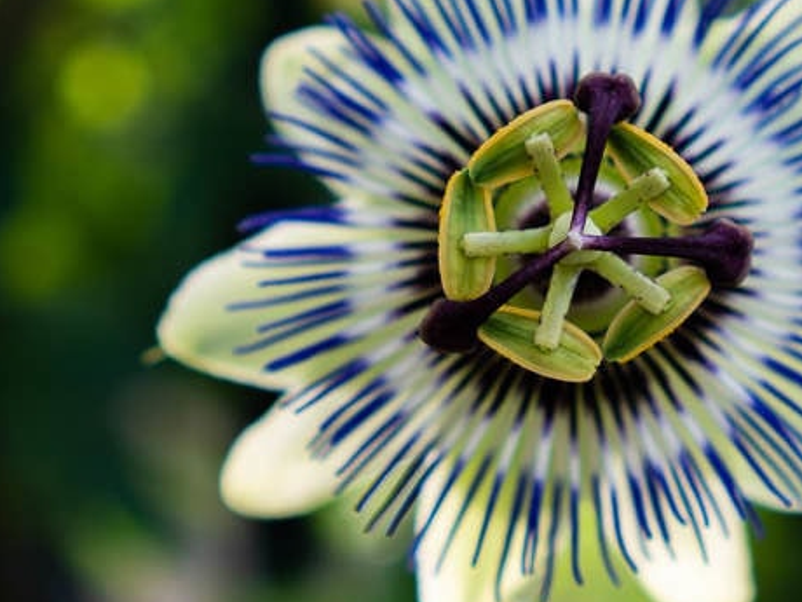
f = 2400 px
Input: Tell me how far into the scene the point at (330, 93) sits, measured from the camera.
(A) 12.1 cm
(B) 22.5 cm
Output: B
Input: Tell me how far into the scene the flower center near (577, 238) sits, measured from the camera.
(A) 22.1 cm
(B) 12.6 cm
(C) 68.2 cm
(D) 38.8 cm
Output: A
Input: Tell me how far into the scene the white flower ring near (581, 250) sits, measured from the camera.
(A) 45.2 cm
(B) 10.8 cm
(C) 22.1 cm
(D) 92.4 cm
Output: C
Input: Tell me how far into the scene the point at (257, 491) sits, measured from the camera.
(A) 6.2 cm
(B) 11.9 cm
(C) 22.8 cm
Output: C
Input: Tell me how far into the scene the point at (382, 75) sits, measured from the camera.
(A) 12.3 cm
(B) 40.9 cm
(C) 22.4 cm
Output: C
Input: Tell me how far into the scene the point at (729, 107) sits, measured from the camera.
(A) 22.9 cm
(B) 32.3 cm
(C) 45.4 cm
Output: A
